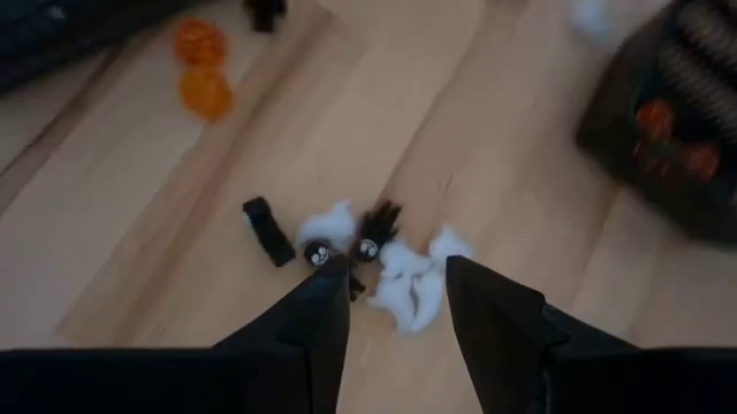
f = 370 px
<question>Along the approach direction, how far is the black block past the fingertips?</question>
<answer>66 mm.</answer>
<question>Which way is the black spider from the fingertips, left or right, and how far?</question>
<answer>From here, 7 mm to the left.</answer>
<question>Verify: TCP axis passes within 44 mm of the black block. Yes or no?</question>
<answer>no</answer>
